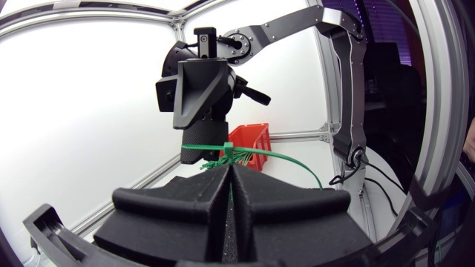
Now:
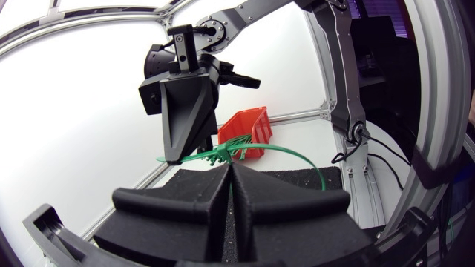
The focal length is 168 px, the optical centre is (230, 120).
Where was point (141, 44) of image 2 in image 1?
[151, 45]
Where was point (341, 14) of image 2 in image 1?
[357, 44]
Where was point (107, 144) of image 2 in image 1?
[106, 142]
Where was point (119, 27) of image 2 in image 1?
[132, 25]
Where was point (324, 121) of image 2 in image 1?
[323, 142]
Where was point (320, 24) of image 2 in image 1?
[336, 50]
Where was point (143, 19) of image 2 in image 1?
[156, 21]
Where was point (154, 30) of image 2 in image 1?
[166, 33]
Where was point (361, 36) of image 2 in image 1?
[366, 61]
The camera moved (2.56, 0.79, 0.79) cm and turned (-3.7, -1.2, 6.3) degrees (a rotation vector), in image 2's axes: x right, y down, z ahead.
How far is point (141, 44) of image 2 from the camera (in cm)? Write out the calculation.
In image 1: (151, 45)
Lens distortion: too large to triangulate
Estimated depth ≈ 70.1 cm
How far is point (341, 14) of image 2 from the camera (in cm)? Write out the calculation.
In image 1: (357, 44)
Lens distortion: too large to triangulate
Estimated depth ≈ 22.5 cm
